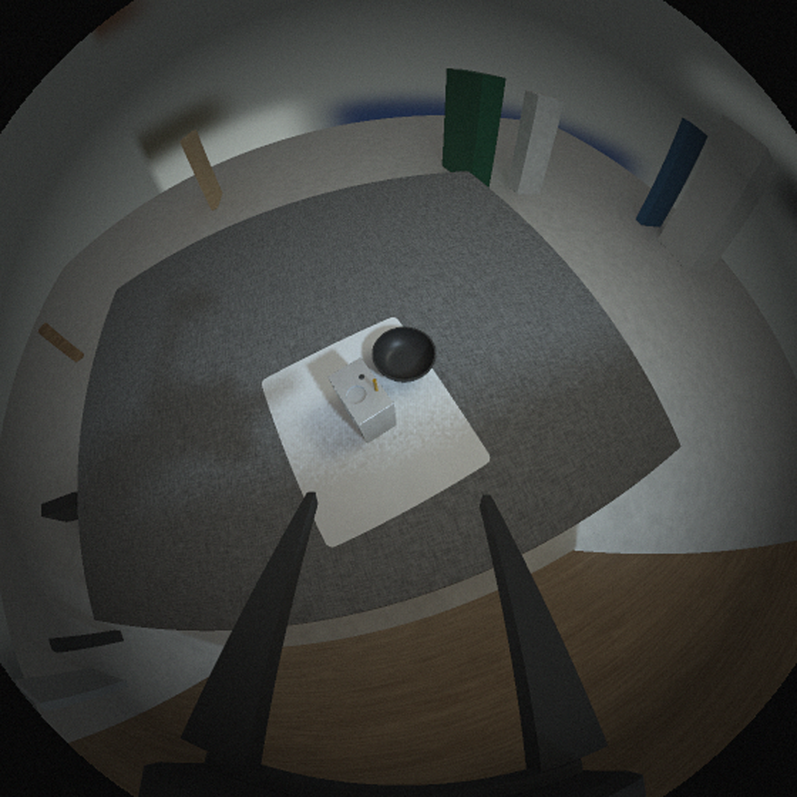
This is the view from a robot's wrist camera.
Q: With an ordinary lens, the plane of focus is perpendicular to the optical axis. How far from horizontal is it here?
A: 24°.
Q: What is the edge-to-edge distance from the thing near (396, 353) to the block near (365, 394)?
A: 1.8 centimetres.
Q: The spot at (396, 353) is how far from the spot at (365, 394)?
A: 12.9 centimetres.
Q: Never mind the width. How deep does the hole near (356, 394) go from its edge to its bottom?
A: 0.5 centimetres.
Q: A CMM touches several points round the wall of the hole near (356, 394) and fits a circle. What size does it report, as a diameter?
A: 2.4 centimetres.
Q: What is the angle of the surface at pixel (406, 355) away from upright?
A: 88°.
